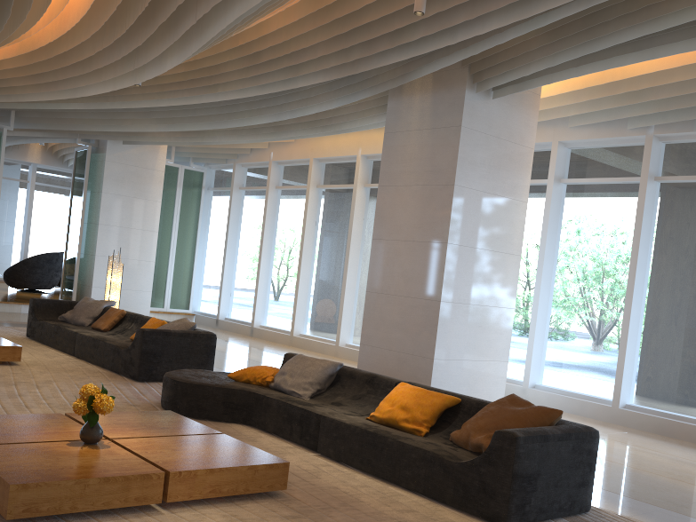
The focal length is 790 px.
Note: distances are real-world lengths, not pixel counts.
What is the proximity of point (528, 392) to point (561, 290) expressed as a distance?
1.43 metres

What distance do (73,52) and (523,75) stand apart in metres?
6.16

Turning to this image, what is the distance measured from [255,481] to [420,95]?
18.1 ft

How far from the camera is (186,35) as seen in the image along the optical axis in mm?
8713

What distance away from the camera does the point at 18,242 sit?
22.4m

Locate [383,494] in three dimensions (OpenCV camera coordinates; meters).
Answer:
(0.23, 1.51, 5.02)

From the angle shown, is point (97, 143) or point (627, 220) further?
point (97, 143)

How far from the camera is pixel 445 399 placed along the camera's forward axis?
5.79 m

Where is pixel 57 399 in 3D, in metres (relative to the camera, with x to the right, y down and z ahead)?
(-2.58, 1.23, 7.11)

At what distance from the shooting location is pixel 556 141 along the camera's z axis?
34.1 ft

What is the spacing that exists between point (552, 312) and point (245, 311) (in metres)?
7.71

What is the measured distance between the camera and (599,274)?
32.5 ft

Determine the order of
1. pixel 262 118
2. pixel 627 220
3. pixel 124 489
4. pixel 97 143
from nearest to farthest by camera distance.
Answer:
pixel 124 489 → pixel 627 220 → pixel 262 118 → pixel 97 143

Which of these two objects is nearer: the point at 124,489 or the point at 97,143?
the point at 124,489

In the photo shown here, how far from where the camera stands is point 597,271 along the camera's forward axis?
994 cm

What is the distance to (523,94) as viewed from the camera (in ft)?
29.5

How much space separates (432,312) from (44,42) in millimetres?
6289

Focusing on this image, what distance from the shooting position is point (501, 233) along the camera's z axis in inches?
351

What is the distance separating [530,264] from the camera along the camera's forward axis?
10796 millimetres

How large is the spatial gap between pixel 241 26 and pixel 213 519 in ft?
17.8

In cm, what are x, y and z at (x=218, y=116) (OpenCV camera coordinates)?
(-202, -225, 1261)

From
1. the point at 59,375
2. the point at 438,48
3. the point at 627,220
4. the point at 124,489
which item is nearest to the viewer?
the point at 124,489

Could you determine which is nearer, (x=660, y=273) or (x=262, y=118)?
(x=660, y=273)
